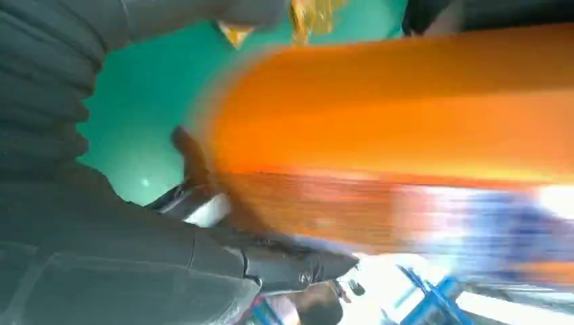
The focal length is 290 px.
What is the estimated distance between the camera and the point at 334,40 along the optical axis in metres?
0.581

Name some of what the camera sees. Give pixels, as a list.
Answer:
- bottle (406, 115)

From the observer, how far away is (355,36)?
62.3 centimetres

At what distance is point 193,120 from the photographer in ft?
1.542
